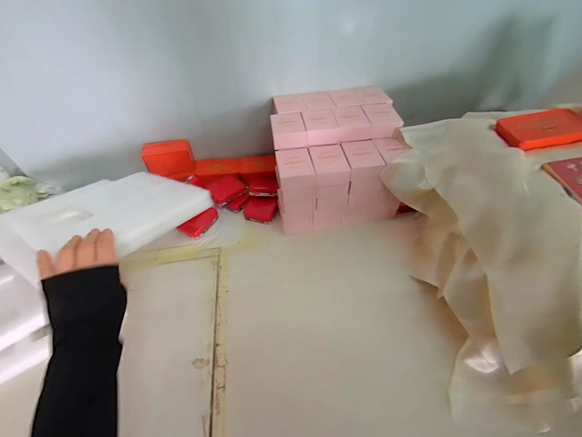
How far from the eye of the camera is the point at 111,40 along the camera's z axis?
22.88 inches

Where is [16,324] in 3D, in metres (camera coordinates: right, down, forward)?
(-0.471, 0.182, 0.444)

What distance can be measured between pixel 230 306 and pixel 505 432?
44.9 cm

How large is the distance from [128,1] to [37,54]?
229 mm

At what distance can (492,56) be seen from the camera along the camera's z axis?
1.796ft

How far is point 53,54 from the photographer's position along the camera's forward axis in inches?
22.30

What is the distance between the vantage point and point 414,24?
26.11 inches

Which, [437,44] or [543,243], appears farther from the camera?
[437,44]

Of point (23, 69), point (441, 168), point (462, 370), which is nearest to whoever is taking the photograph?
point (462, 370)

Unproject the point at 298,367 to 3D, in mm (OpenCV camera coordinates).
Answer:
(12, 239, 415)

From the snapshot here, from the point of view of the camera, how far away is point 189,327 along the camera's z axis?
460 millimetres

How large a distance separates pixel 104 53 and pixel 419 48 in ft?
2.54

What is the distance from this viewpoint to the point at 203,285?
1.699ft

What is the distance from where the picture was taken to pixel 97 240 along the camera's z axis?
1.163 feet

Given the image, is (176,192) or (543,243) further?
(176,192)

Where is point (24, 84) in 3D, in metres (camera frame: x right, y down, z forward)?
(-0.591, -0.297, 0.573)

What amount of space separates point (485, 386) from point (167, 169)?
756 mm

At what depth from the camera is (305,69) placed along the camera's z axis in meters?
0.61

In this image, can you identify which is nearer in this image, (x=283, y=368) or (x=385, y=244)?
(x=283, y=368)

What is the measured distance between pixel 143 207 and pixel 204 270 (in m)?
0.17

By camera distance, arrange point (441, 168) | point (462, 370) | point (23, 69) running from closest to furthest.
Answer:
point (462, 370) < point (441, 168) < point (23, 69)

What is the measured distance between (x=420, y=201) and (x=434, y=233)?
6.5 centimetres

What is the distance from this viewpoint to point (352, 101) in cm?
58.9
